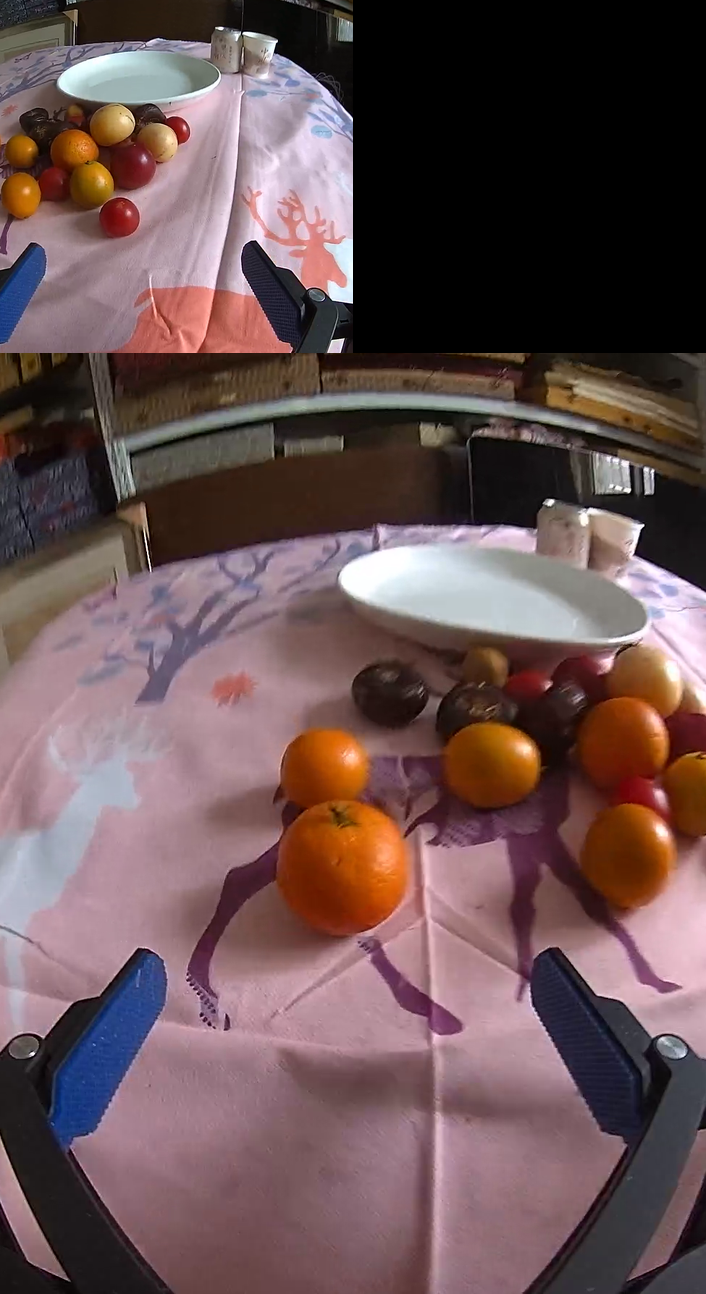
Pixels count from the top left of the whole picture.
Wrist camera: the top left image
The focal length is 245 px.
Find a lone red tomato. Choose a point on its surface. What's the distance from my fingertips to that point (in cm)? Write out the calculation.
Where the fingertips would meet: pixel (147, 242), depth: about 12.9 cm
Lone red tomato: pixel (119, 216), depth: about 16.9 cm
Ahead = object depth - fingertip depth = 16.9 - 12.9 = 4.0 cm
Right of the fingertips: about -1.9 cm
Down from the fingertips: about -0.8 cm
Total distance = sqrt(ahead^2 + right^2 + down^2) = sqrt(4.0^2 + (-1.9)^2 + (-0.8)^2) = 4.5 cm
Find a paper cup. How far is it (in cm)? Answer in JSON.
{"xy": [259, 53], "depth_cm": 38.5}
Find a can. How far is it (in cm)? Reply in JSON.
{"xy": [227, 49], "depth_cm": 40.4}
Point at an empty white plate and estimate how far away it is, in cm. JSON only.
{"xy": [140, 78], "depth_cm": 40.4}
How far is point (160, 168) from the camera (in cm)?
23.7
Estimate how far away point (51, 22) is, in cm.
108.2
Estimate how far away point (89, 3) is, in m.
1.043
